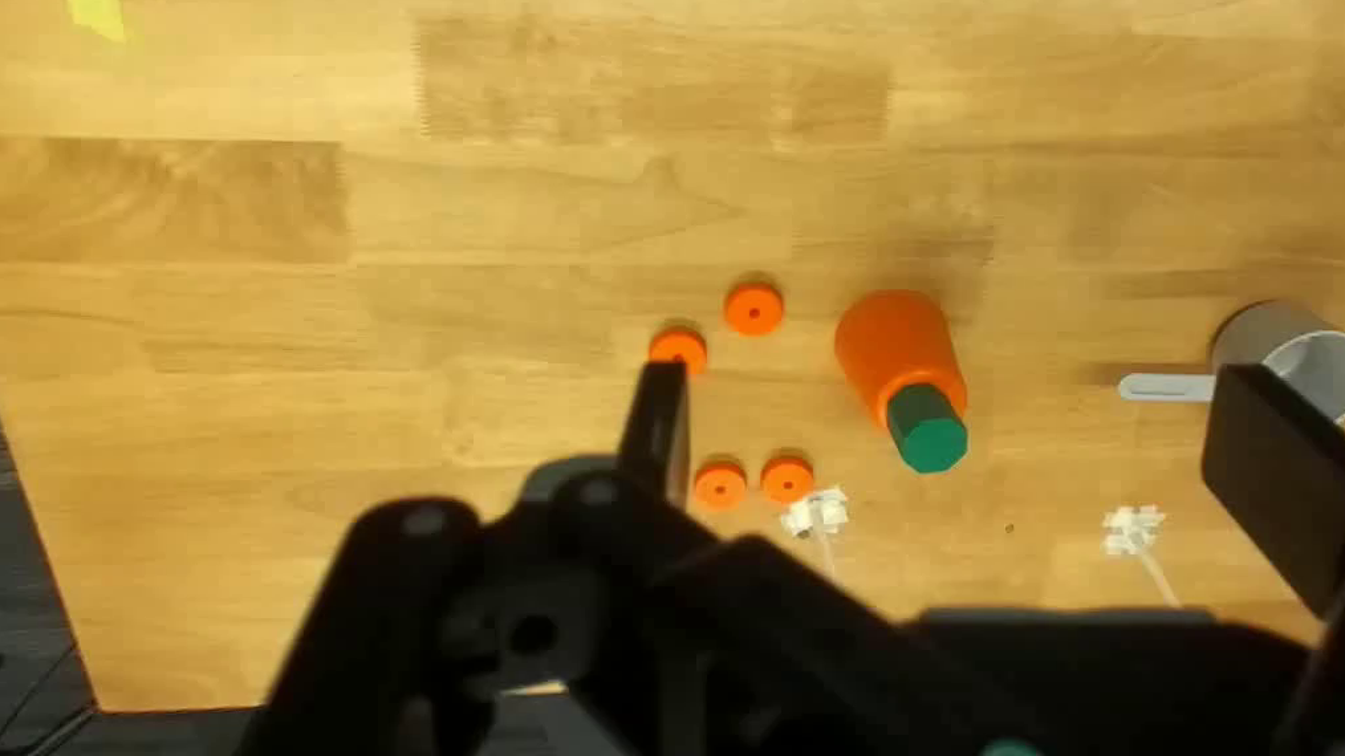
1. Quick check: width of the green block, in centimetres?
about 5.0 centimeters
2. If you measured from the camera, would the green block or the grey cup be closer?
the green block
